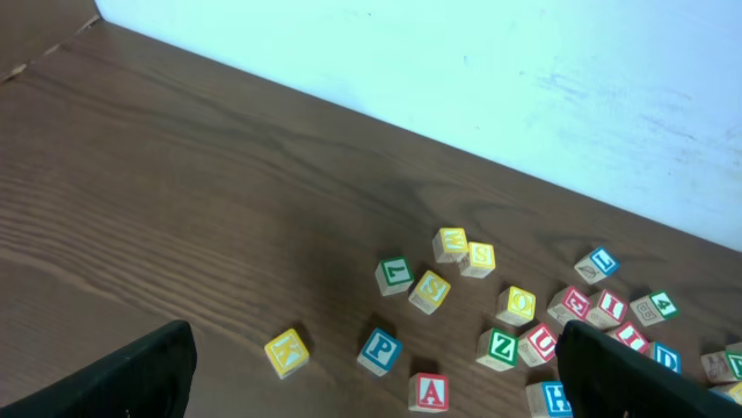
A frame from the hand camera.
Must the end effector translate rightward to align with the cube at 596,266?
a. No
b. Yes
b.
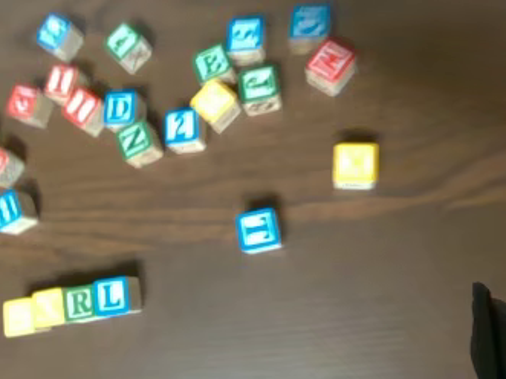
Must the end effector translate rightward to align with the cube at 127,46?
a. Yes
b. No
b.
